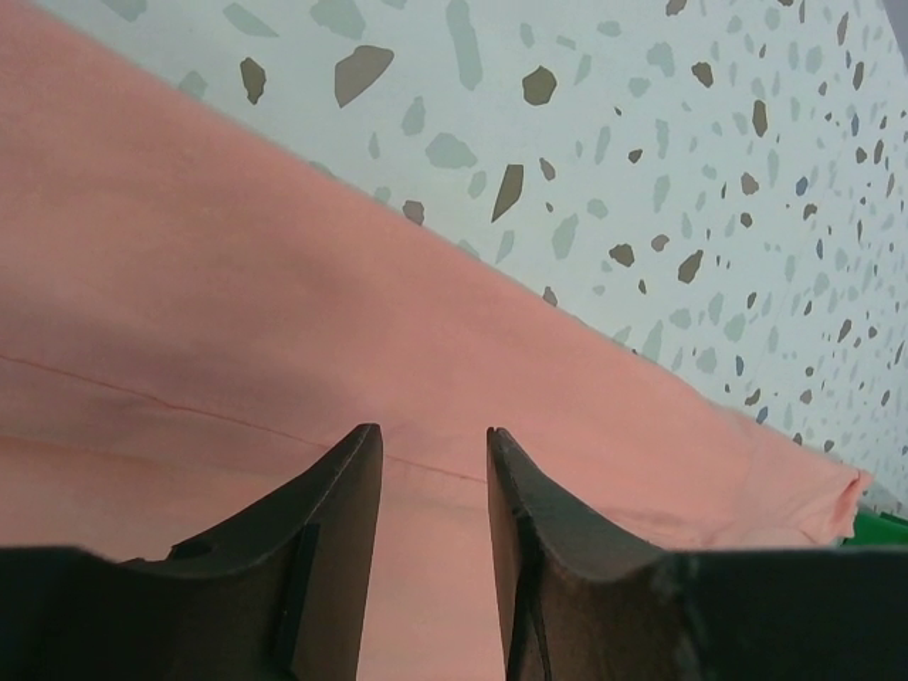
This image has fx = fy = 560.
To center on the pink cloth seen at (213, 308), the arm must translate left.
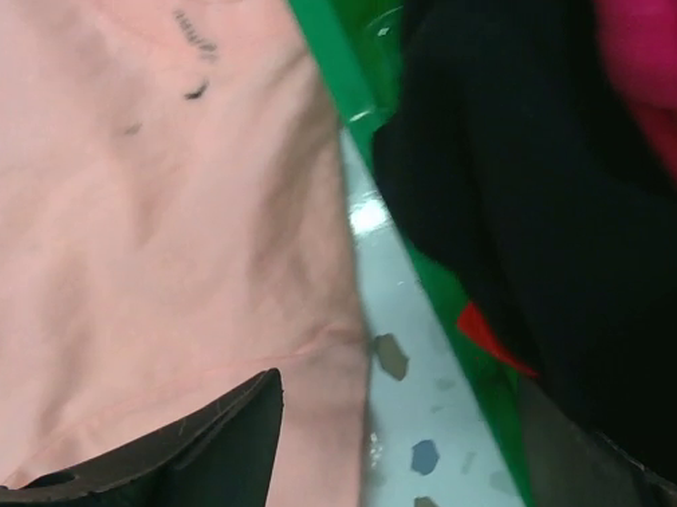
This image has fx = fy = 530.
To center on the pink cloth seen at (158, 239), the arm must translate left.
